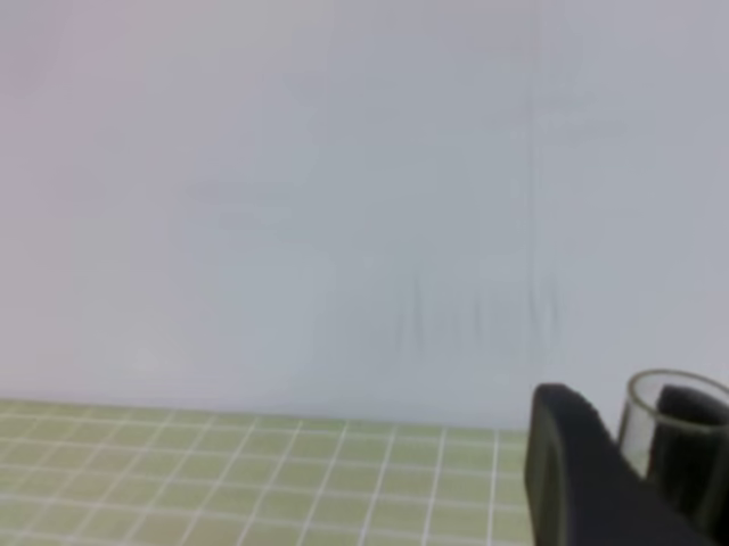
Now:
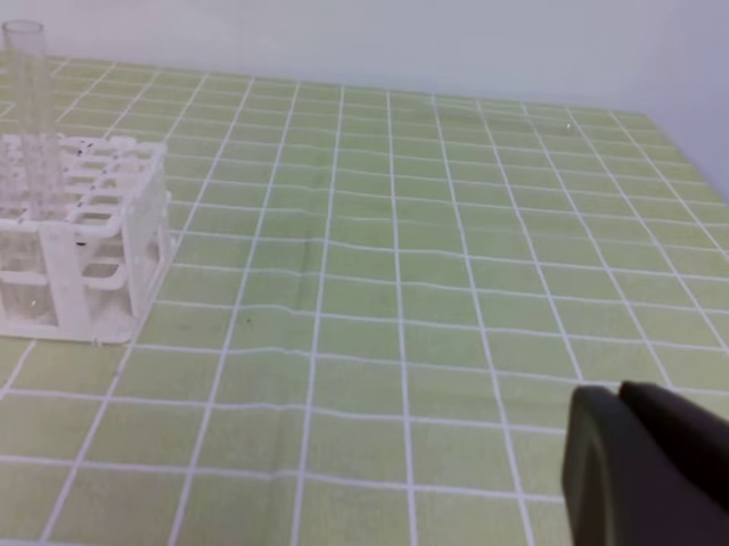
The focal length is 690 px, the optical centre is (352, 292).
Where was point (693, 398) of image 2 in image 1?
out of view
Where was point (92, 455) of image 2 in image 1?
out of view
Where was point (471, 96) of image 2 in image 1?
out of view
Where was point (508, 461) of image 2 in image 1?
out of view
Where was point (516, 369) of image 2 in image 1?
out of view
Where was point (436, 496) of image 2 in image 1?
out of view
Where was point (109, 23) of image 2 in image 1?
[390, 386]
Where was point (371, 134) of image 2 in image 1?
out of view
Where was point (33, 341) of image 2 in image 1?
out of view
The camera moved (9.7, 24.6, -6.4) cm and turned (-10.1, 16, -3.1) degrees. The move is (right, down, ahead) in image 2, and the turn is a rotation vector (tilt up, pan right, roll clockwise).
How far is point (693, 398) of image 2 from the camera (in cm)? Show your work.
Same point in image 1: out of view, so can't triangulate
Depth by eye ≈ 36.0 cm
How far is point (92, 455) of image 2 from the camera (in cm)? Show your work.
Same point in image 1: out of view, so can't triangulate
Depth by eye ≈ 29.3 cm
